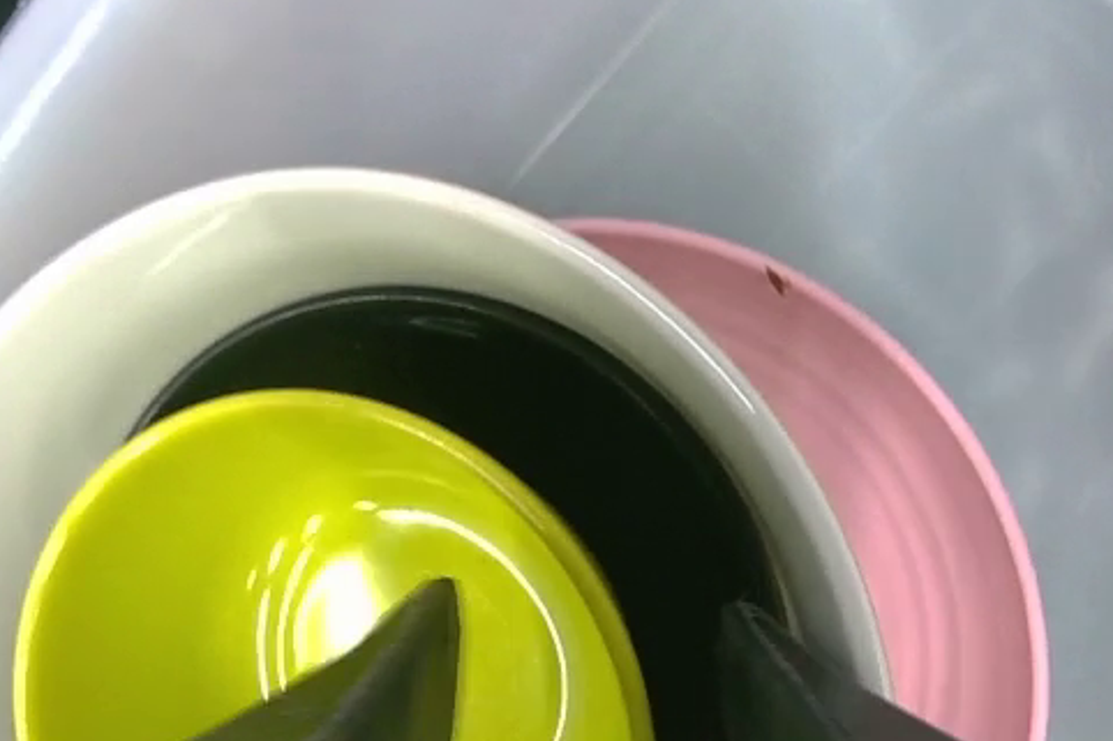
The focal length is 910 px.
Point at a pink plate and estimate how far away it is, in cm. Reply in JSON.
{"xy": [910, 483], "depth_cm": 18.7}
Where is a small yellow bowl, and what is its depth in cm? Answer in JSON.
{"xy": [248, 536], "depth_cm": 16.0}
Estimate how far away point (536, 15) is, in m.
0.231
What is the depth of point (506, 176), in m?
0.255
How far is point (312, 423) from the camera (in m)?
0.139
